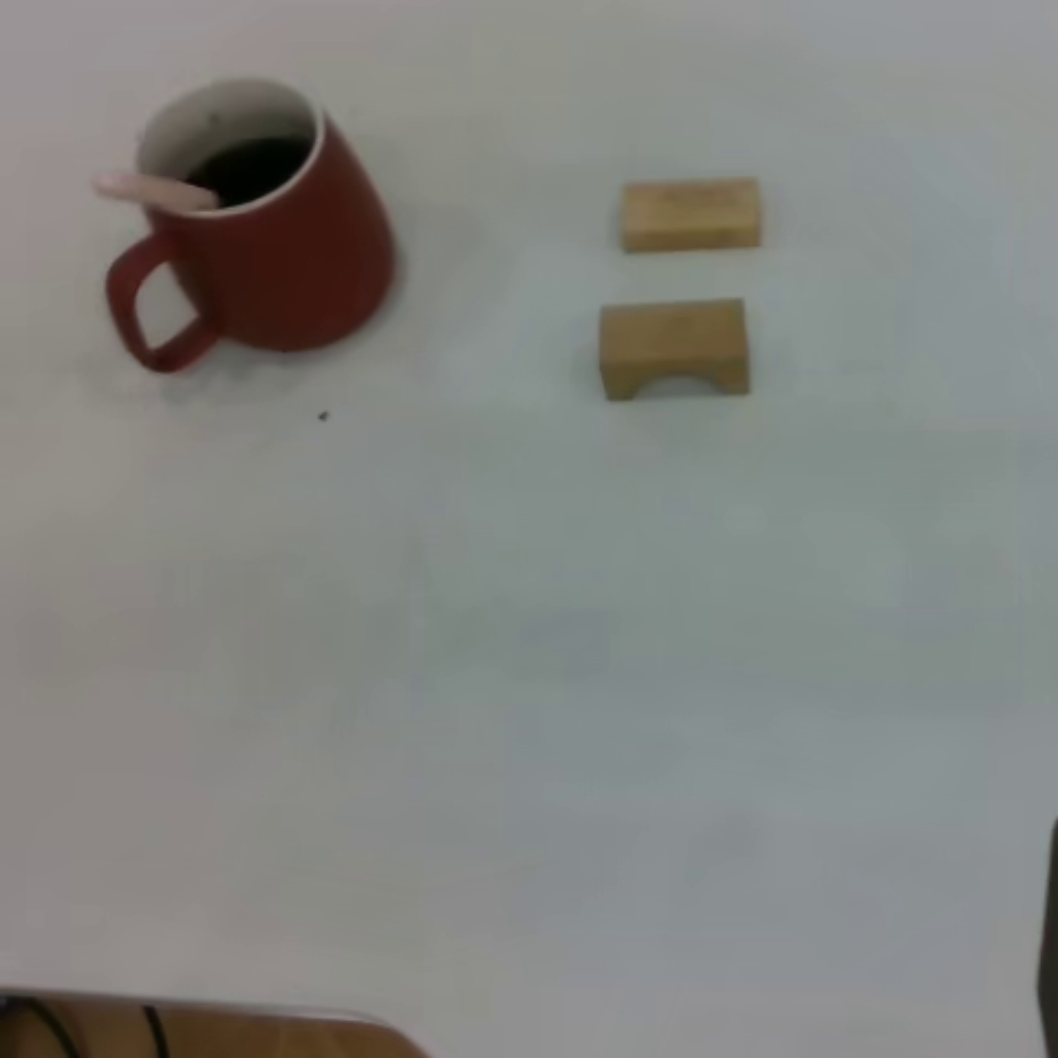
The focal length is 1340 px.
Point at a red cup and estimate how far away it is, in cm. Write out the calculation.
Position in the image: (287, 245)
Edges: (150, 234), (379, 197)
Size in the image = sqrt((379 - 150)**2 + (234 - 197)**2) = 232 px
Actual size ~ 9.7 cm
Depth = focal length * actual size / size in the image = 1340 * 9.7 / 232 = 56.0 cm
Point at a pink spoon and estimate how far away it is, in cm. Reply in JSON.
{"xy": [157, 195], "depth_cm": 52.9}
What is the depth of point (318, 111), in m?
0.56
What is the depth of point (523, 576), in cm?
54.2
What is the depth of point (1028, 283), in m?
0.60
